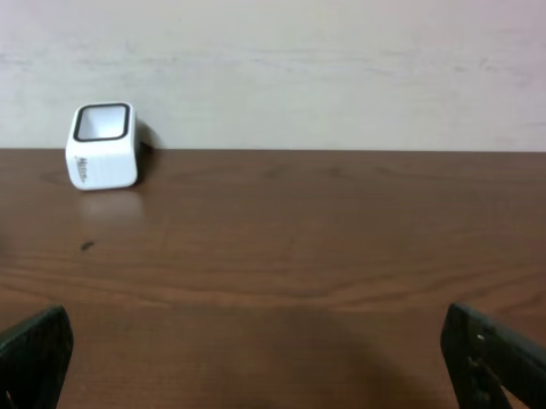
- In this picture, how far from the camera is the point at x=436, y=230? (in cm)
- Looks like 42.6 cm.
- In this picture, how far from the camera is the point at x=424, y=255? (in cm)
- Looks like 38.7 cm.
- In this picture, how far from the camera is the point at x=276, y=69? (in cm)
- Looks like 55.2 cm.
- In this picture, how far from the camera is the point at x=107, y=391? (in cm)
- Looks like 25.0 cm.
- In this picture, how far from the camera is the point at x=148, y=100? (in cm)
- Looks like 57.4 cm.
